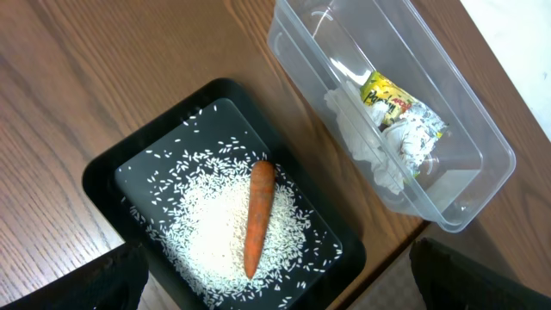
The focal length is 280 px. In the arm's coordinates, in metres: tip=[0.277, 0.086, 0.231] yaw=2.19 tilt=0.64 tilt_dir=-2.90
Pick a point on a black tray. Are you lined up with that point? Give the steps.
Black tray: pixel (112, 179)
Where the gripper would land, going straight down: (221, 210)
Offset right in the image: about -0.117 m
Offset up in the image: about 0.033 m
Image right, in the arm's axes = (cos(yaw), sin(yaw)) = (cos(2.19), sin(2.19)) = (-0.580, 0.814)
Image up, in the arm's axes = (-sin(yaw), cos(yaw)) = (-0.814, -0.580)
Move = offset right * image right + offset up * image up = -0.117 * (-0.580, 0.814) + 0.033 * (-0.814, -0.580) = (0.041, -0.114) m
Target = tip + move = (0.277, 0.086) + (0.041, -0.114) = (0.318, -0.028) m
Distance to move = sqrt(0.041^2 + (-0.114)^2) = 0.121 m
Lined up (within 0.02 m)? 0.121 >= 0.02, so no
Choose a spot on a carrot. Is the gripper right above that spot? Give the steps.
Carrot: pixel (263, 175)
Where the gripper would land, going straight down: (221, 210)
Offset right in the image: about 0.041 m
Offset up in the image: about 0.041 m
Image right, in the arm's axes = (cos(yaw), sin(yaw)) = (cos(2.19), sin(2.19)) = (-0.580, 0.814)
Image up, in the arm's axes = (-sin(yaw), cos(yaw)) = (-0.814, -0.580)
Move = offset right * image right + offset up * image up = 0.041 * (-0.580, 0.814) + 0.041 * (-0.814, -0.580) = (-0.057, 0.010) m
Target = tip + move = (0.277, 0.086) + (-0.057, 0.010) = (0.220, 0.096) m
Distance to move = sqrt((-0.057)^2 + 0.010^2) = 0.058 m
Lined up (within 0.02 m)? 0.058 >= 0.02, so no
